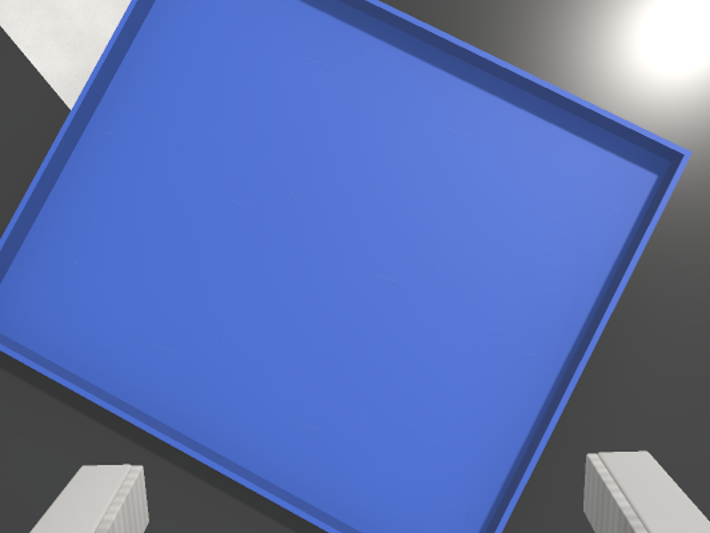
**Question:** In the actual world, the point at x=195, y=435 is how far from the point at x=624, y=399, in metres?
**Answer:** Approx. 0.202 metres

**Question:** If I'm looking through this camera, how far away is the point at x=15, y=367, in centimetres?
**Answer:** Approx. 35.1 centimetres

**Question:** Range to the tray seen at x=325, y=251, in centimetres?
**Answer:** Approx. 34.4 centimetres

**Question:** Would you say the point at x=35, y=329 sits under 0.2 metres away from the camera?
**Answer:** Nope

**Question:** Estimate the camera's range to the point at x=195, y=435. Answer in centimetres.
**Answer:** Approx. 34.1 centimetres

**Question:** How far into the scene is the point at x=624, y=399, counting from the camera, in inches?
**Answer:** Approx. 13.2 inches

